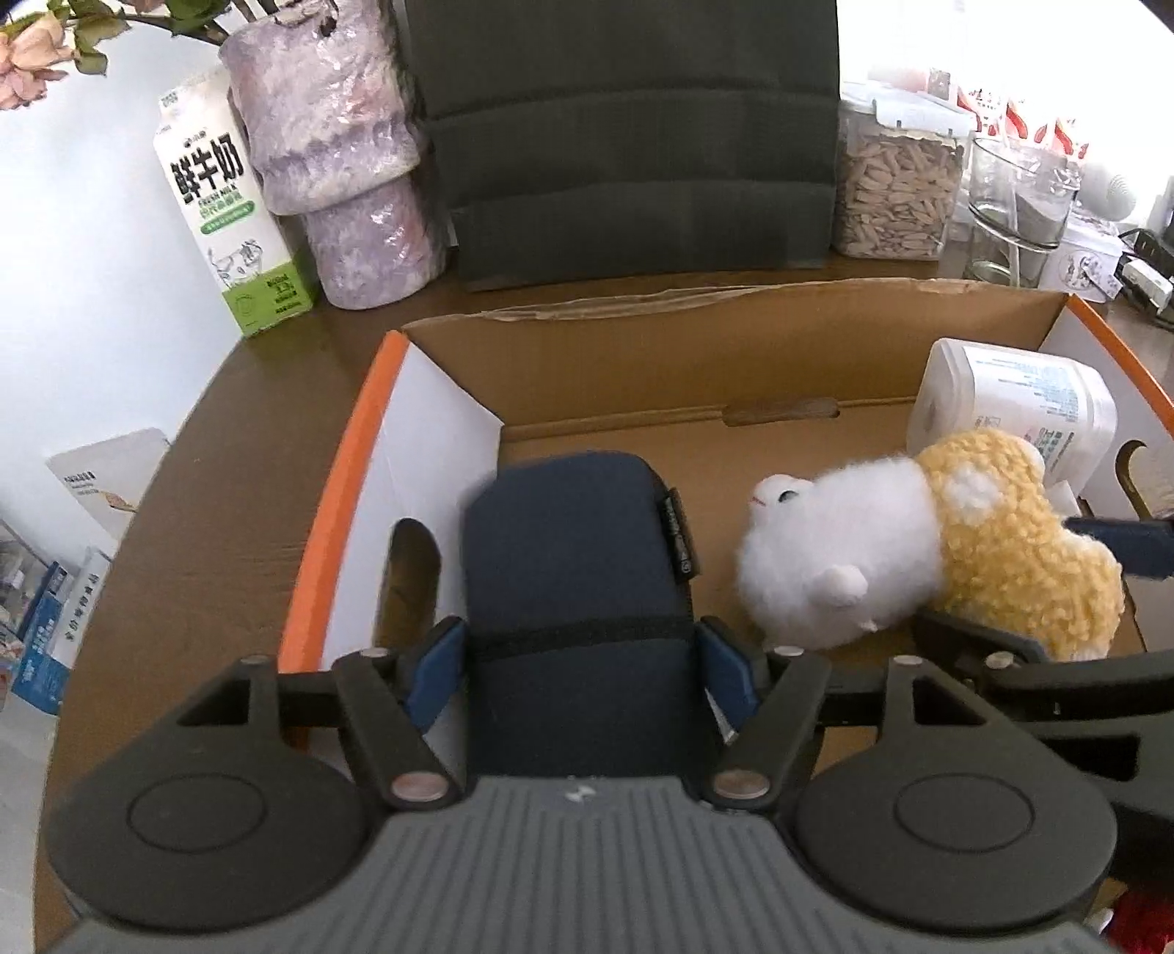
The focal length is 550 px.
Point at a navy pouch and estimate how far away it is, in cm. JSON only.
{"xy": [580, 544], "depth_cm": 15.4}
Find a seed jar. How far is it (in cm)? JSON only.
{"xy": [896, 191], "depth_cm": 29.1}
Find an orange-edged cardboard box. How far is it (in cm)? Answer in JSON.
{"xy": [345, 500], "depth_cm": 15.4}
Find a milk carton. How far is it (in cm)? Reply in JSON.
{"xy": [221, 213], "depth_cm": 31.6}
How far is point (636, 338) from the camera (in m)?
0.217
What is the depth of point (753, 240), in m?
0.327
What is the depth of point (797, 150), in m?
0.275
